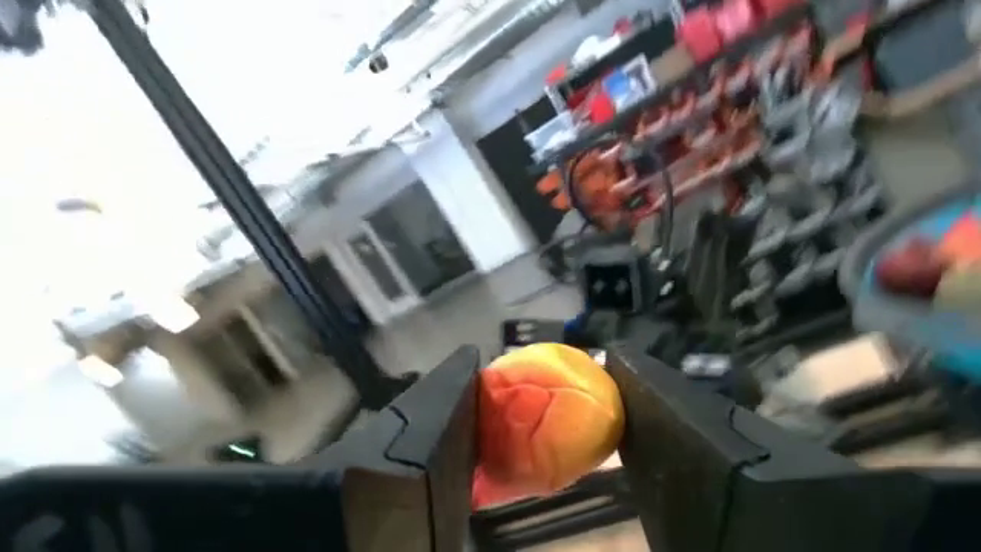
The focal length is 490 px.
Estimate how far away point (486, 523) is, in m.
0.67
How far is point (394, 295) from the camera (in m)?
5.15
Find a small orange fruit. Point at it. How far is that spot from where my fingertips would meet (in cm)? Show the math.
Where the fingertips would meet: pixel (540, 361), depth ≈ 10.9 cm
Small orange fruit: pixel (551, 413), depth ≈ 8.6 cm
Ahead = object depth − fingertip depth = 8.6 − 10.9 = -2.3 cm
Right of the fingertips ≈ 0.0 cm
Down from the fingertips ≈ 0.5 cm
Distance = √(ahead² + right² + down²) = √((-2.3)² + 0.0² + 0.5²) = 2.4 cm
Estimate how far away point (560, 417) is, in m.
0.09
